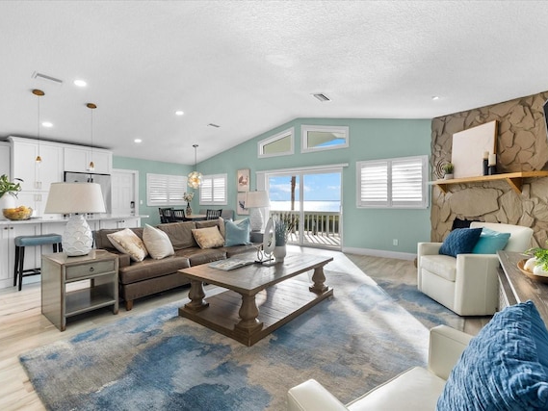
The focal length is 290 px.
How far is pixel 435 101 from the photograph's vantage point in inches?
162

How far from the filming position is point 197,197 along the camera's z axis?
952 centimetres

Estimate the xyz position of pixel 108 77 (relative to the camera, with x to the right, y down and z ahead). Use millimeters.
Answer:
(-2303, -1785, 4060)

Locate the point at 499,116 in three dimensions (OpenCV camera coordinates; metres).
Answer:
(3.33, -1.31, 4.09)

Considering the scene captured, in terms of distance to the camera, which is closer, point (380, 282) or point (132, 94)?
point (380, 282)

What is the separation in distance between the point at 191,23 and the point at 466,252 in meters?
3.81

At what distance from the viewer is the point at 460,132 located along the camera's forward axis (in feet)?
14.8

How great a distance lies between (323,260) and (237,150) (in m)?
5.72

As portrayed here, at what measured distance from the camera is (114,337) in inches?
95.8

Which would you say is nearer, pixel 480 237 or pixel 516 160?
pixel 480 237

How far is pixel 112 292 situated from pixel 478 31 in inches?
165

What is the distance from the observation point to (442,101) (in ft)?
13.5

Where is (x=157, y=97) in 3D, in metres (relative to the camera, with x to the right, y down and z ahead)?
(-1.96, -1.82, 4.89)

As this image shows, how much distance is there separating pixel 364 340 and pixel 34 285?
427cm

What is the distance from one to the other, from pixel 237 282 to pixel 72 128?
17.6 feet

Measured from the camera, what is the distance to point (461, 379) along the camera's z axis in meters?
0.59

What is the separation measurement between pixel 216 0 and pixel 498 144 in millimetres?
4240

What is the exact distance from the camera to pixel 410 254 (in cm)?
526

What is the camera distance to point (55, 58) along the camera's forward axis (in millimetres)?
3476

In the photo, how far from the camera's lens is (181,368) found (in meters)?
1.99

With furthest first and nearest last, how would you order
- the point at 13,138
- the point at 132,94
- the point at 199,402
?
the point at 13,138 > the point at 132,94 > the point at 199,402

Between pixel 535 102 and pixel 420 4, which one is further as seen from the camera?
pixel 535 102

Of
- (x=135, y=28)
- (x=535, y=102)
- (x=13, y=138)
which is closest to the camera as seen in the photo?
(x=135, y=28)
